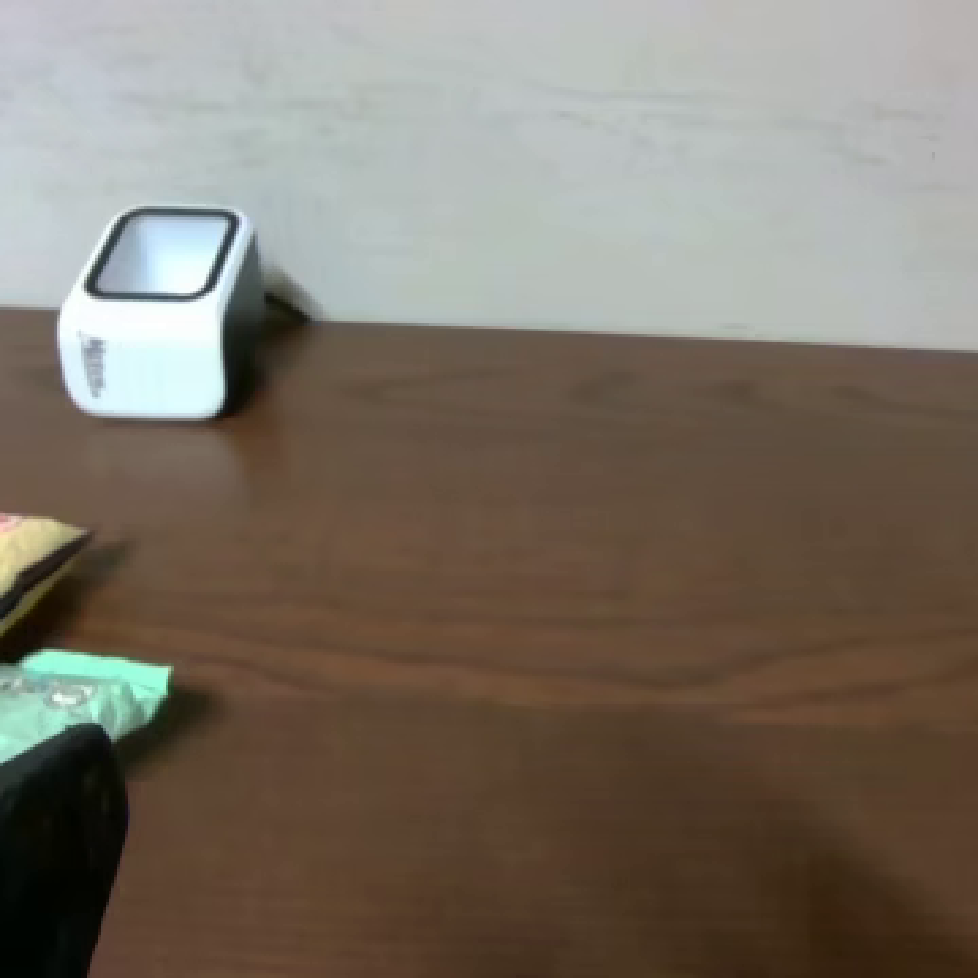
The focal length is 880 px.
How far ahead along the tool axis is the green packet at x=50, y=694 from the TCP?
~142 mm
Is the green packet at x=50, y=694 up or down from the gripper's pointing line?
Down
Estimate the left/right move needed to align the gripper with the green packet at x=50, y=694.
Left: 152 mm
